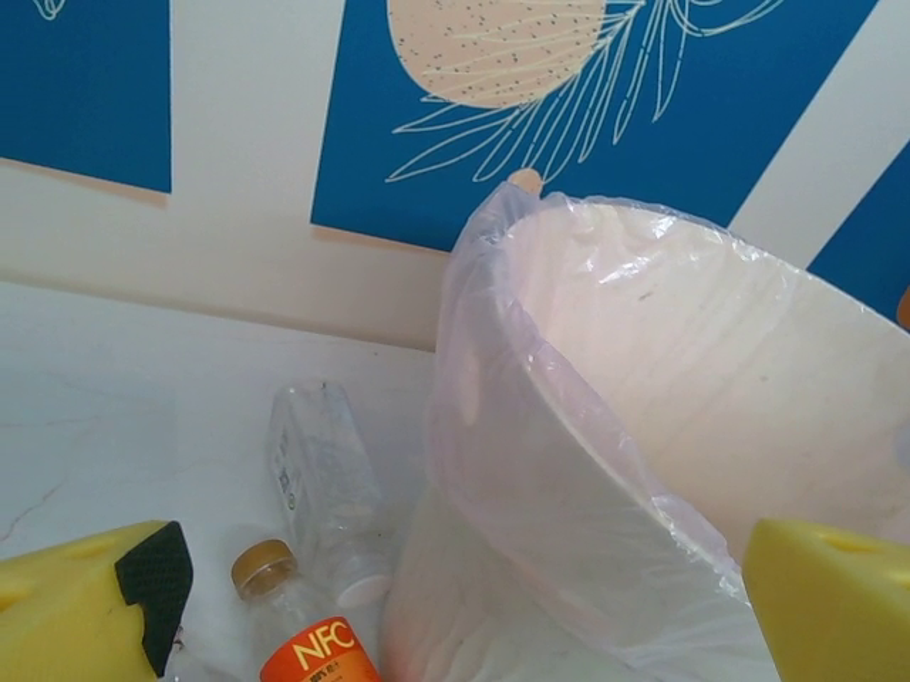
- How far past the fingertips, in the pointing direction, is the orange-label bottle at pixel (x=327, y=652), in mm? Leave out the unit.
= 139
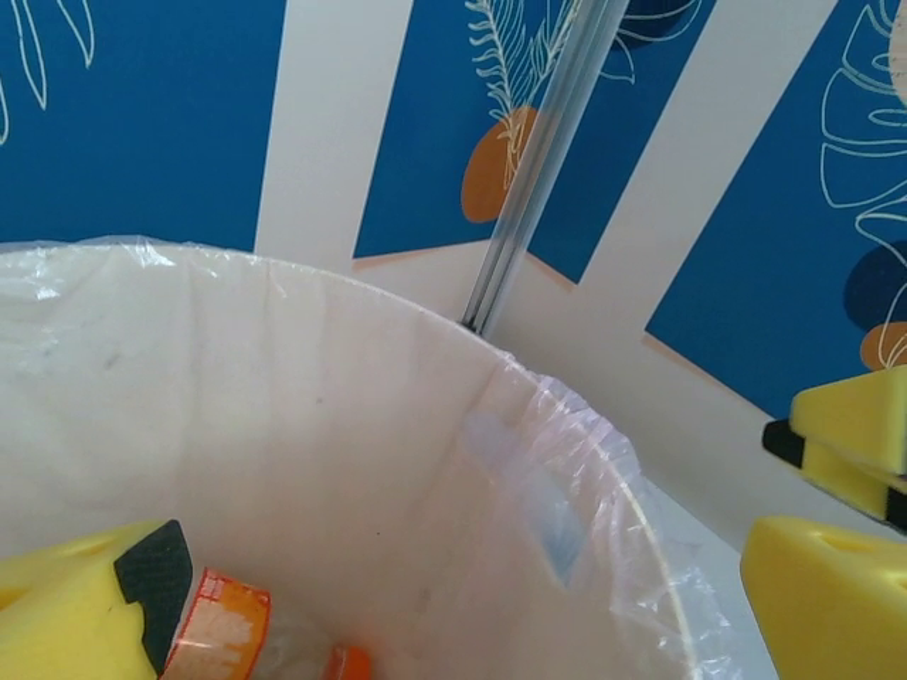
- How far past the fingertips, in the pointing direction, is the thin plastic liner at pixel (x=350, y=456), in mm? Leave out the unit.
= 162
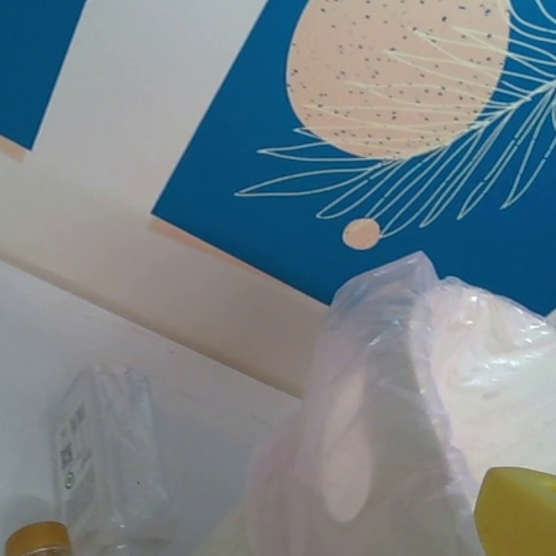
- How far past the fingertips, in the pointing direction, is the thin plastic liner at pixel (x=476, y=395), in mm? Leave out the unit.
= 191
